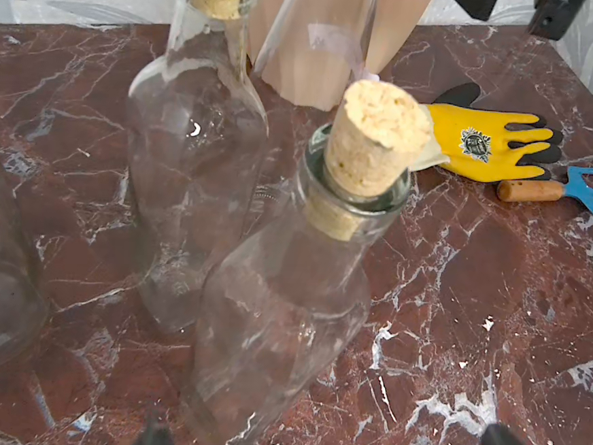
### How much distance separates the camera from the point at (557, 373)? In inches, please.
That's 16.1 inches.

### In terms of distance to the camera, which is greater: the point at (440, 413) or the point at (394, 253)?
The point at (394, 253), I'd say.

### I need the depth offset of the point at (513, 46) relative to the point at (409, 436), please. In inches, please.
It's 13.2 inches farther away.

